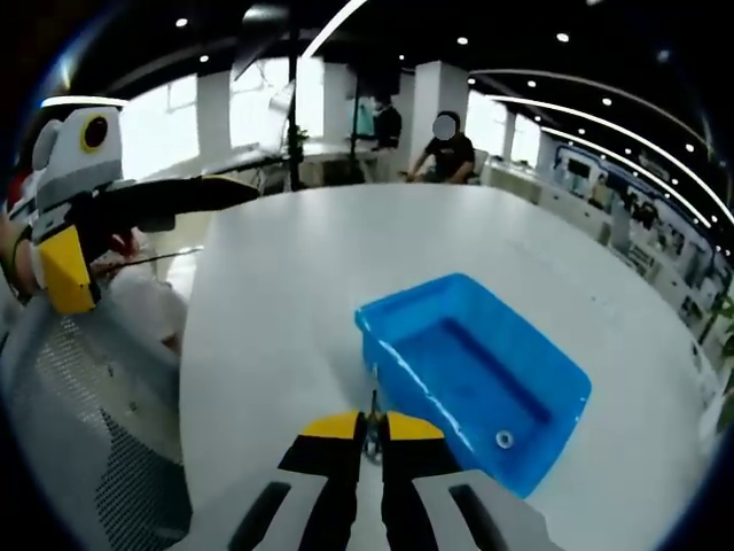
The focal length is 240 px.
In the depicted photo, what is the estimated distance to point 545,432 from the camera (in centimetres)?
13.9

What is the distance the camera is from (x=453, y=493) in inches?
1.85

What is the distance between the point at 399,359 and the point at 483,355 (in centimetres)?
11.2

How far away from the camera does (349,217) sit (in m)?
0.477

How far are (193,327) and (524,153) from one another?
684.9cm

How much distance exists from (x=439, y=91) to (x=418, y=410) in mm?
4165

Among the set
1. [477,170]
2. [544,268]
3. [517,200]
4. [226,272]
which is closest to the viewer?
[226,272]

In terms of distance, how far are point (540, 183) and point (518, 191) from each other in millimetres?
562

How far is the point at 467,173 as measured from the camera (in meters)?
1.931

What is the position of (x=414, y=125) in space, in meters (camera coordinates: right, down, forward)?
(0.773, -2.916, 3.402)

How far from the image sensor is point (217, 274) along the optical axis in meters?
0.299

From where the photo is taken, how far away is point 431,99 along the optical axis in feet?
9.195

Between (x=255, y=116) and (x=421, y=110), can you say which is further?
(x=421, y=110)

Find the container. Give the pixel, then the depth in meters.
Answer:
(476,380), 0.188 meters

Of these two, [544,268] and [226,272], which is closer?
[226,272]

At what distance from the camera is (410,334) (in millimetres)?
226

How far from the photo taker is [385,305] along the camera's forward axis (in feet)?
0.620

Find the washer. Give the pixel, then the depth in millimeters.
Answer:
[504,439], 142 millimeters

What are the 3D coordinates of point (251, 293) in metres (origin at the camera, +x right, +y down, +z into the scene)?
(-0.143, -0.002, 0.271)
